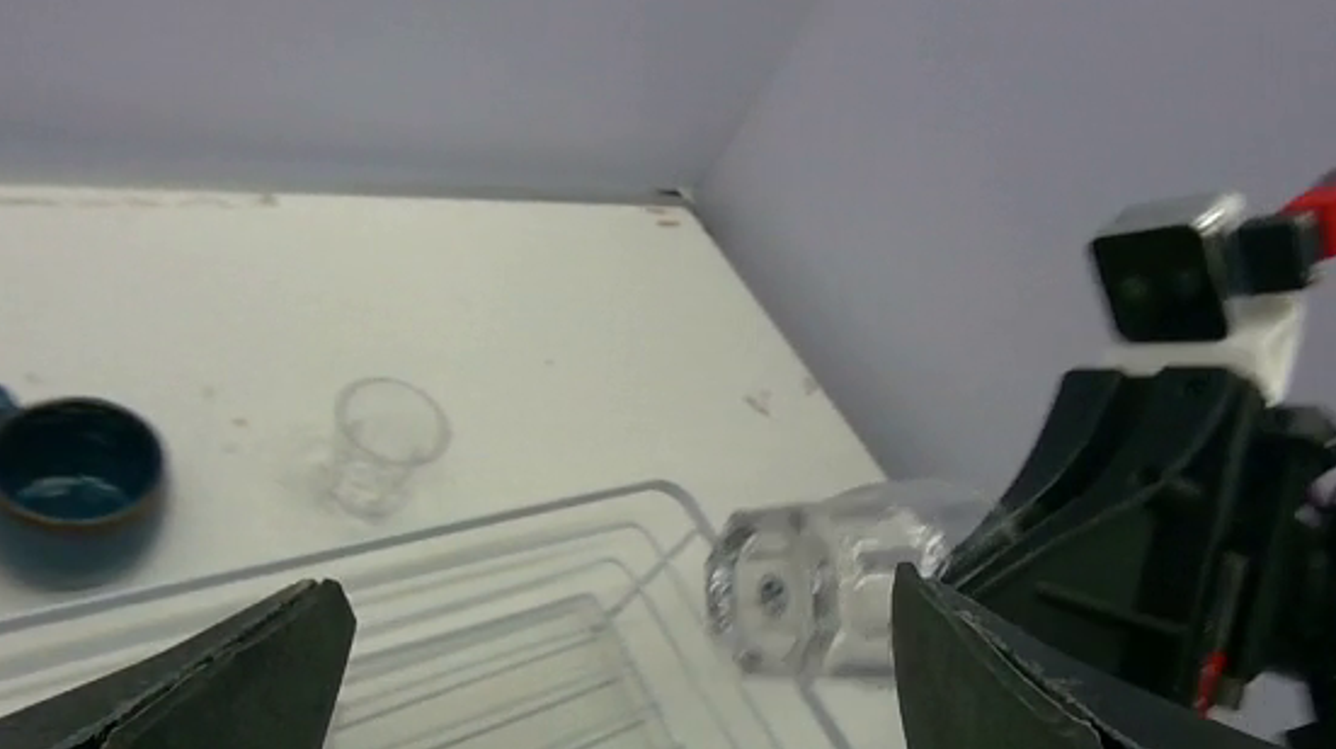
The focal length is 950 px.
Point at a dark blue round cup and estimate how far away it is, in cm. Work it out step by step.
Location: (71, 476)
Edge pixels: (64, 398), (64, 585)
Span in the image = 585 − 398 = 187 px
Physical span ≈ 8.9 cm
Distance = focal length × physical span ÷ span in the image = 950 × 8.9 ÷ 187 = 45.2 cm
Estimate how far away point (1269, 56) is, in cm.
64.4
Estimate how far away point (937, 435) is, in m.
0.88
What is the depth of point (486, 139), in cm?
81.1
